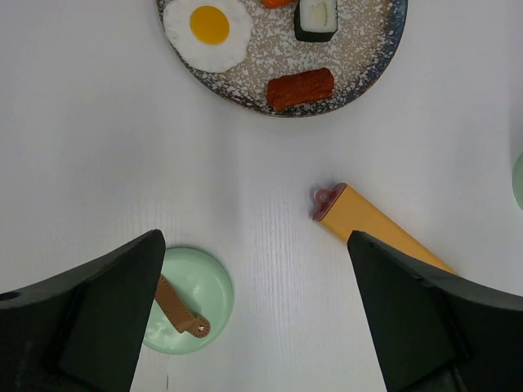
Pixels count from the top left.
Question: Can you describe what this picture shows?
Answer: Two dark gripper fingers reach over a white table with a speckled plate of toy-like food, a light green dish holding a brown item, and a long orange-yellow object with a reddish end.

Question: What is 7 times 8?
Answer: Fifty-six

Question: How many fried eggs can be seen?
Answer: There is one fried egg.

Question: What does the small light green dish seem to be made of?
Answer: It looks like it is made of smooth plastic.

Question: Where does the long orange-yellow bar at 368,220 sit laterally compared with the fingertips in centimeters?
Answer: Right: 11.2 centimetres.

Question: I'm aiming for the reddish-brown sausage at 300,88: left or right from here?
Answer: Right.

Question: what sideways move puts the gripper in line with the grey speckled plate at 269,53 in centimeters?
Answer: Right: 0.7 centimetres.

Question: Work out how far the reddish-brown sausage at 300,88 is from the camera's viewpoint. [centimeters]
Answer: 32.2 centimetres.

